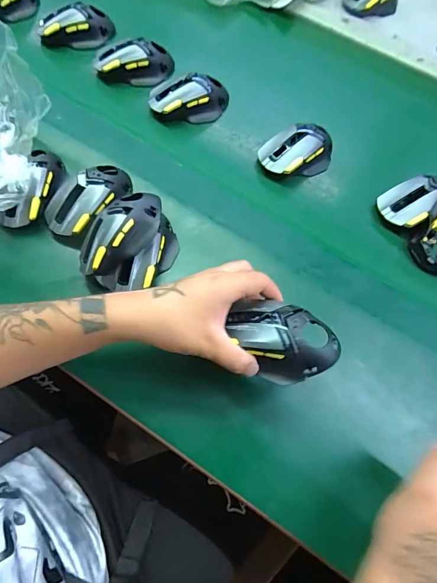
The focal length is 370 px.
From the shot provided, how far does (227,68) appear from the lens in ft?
2.449

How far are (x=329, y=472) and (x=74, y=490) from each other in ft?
0.914

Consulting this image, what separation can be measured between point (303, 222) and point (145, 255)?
0.211m

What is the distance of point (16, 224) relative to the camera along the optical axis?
440mm

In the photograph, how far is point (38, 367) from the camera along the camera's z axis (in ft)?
1.107

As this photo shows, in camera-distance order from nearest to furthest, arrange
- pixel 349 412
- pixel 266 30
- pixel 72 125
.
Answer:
pixel 349 412, pixel 72 125, pixel 266 30

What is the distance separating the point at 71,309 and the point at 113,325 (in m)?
0.041

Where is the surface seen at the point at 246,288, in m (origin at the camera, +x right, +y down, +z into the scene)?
(0.026, -0.002, 0.346)

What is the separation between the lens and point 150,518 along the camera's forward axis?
0.435 m

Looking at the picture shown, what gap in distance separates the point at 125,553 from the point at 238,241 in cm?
38.4

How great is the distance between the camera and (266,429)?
1.258 ft

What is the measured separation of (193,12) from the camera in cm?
68.7

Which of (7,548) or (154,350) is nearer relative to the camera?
(7,548)

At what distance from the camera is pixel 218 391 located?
1.316ft

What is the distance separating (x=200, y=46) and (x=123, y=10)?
21.0 centimetres

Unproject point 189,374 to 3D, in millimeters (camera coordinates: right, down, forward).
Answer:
(-33, 94, 414)

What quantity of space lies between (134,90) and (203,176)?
0.185 m

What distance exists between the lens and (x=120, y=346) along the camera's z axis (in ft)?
1.411

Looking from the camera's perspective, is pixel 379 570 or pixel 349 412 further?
pixel 349 412

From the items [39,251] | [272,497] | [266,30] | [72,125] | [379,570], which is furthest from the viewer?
[266,30]

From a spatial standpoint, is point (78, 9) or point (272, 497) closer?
point (272, 497)

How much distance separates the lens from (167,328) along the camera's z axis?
1.039 feet

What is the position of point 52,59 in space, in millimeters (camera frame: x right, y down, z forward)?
(-257, -358, 580)
